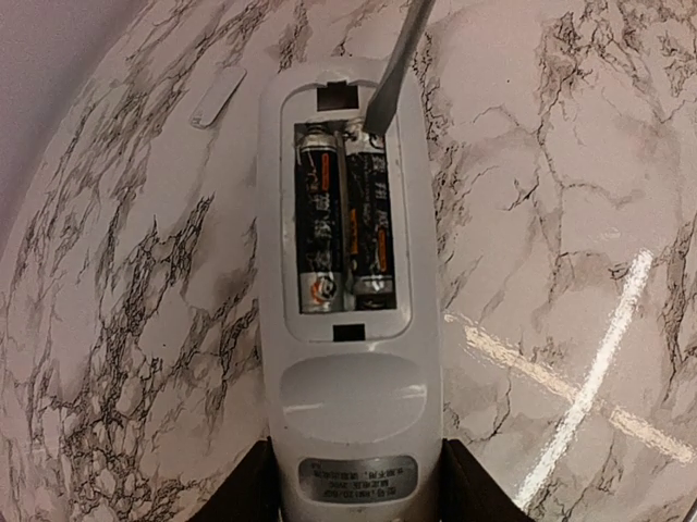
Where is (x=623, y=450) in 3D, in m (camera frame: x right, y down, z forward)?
(0.148, 0.101, 0.149)

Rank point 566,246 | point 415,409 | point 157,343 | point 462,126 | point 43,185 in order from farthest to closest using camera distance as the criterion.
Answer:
point 43,185 → point 157,343 → point 462,126 → point 566,246 → point 415,409

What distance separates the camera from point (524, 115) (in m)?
0.198

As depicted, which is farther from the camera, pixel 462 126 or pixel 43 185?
pixel 43 185

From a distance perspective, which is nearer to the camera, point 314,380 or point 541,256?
point 314,380

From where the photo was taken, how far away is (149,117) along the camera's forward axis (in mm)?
283

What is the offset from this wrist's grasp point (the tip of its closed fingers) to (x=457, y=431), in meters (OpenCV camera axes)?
(0.053, 0.033, 0.083)

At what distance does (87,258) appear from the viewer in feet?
0.892

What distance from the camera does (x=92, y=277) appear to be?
0.871 ft

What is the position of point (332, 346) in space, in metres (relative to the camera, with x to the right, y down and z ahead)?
(-0.005, 0.017, 0.079)

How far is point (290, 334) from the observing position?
80 millimetres

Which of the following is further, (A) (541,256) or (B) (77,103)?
(B) (77,103)

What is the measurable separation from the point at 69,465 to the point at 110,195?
0.859 feet

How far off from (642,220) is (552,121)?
81 millimetres

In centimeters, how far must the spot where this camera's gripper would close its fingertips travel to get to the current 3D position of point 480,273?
12.7

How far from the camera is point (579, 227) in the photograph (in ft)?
0.587

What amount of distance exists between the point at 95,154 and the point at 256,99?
197 mm

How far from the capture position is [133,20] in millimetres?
347

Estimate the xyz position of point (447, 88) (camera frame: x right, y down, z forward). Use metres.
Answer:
(0.060, -0.117, 0.215)

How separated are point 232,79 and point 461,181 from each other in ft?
0.656

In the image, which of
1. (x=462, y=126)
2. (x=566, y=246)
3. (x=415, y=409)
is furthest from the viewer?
(x=462, y=126)

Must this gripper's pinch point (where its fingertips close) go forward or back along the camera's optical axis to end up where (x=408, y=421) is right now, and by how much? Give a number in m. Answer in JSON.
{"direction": "back", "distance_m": 0.017}

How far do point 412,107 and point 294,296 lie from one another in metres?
0.054

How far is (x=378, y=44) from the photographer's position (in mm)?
235

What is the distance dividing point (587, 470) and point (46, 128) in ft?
2.108

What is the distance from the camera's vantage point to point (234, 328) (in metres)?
0.219

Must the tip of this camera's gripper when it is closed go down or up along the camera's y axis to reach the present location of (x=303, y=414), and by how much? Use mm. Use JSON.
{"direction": "up", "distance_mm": 20}
